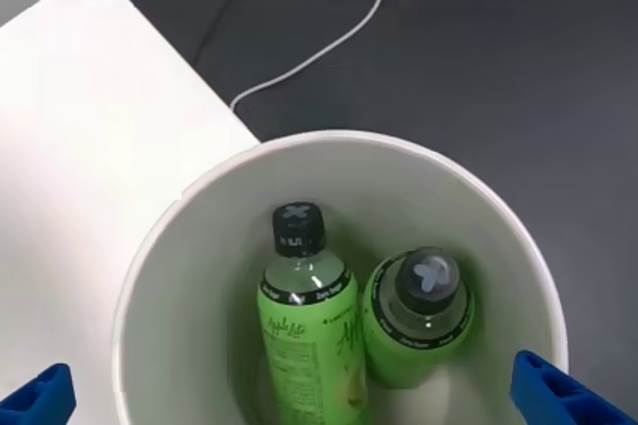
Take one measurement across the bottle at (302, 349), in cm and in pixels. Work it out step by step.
True span ≈ 6.1 cm
Edges: (266, 353), (362, 343)
Span in the image = √((362 − 266)² + (353 − 343)²) = 97 px
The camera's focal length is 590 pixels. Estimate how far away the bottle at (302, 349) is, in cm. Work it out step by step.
Distance from the camera = focal length × true span / span in the image = 590 × 6.1 / 97 = 37.1 cm
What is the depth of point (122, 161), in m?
0.595
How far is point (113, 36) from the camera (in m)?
0.662
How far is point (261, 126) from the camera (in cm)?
143.8
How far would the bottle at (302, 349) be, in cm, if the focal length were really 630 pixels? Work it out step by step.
Distance from the camera = focal length × true span / span in the image = 630 × 6.1 / 97 = 39.6 cm
